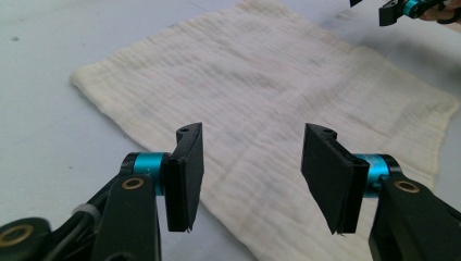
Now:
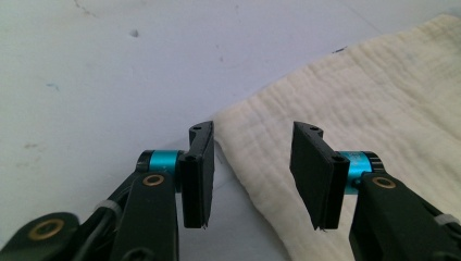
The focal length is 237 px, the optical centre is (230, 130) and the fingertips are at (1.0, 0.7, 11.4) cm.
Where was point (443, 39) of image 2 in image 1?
[252, 9]
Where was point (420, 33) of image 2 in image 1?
[236, 8]
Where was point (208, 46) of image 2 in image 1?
[73, 38]
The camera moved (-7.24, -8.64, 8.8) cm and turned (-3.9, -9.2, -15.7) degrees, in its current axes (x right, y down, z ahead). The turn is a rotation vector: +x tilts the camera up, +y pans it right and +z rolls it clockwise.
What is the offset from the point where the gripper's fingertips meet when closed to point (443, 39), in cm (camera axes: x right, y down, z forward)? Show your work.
Same point in image 1: (252, 9)
Lens distortion: small
Corrected for the turn = (252, 9) rotated by (3.9, 9.2, 15.7) degrees = (330, -1)
Shift in x = 330 - 443 = -113 px
Pixels from centre = 330 - 230 = 100 px
Depth = (focal length * move right - pixels from centre * move ahead) / shift = (237 * (-7.24) - 100 * 8.8) / (-113) = (-1715.88 - 880) / (-113) = -2595.88 / (-113) = 23.0 cm
Right of the camera = (x - centre x) * depth / focal length = (443 - 230) * 23.0 / 237 = 20.7 cm
Down from the camera = (y - centre y) * depth / focal length = (39 - 130) * 23.0 / 237 = -8.8 cm
From the fingertips = (right, down, depth) - fingertips = (20.7, -8.8, 23.0) - (1.0, 0.7, 11.4) = (19.7, -9.5, 11.6) cm
Between the fingers? no
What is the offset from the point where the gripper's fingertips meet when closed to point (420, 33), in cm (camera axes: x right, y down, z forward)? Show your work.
Same point in image 1: (236, 8)
Lens distortion: small
Corrected for the turn = (236, 8) rotated by (3.9, 9.2, 15.7) degrees = (313, -5)
Shift in x = 313 - 420 = -107 px
Pixels from centre = 313 - 230 = 83 px
Depth = (focal length * move right - pixels from centre * move ahead) / shift = (237 * (-7.24) - 83 * 8.8) / (-107) = (-1715.88 - 730.4) / (-107) = -2446.28 / (-107) = 22.9 cm
Right of the camera: about 18.5 cm
Down from the camera: about -9.5 cm
From the fingertips = (right, down, depth) - fingertips = (18.5, -9.5, 22.9) - (1.0, 0.7, 11.4) = (17.5, -10.2, 11.5) cm
Between the fingers? no
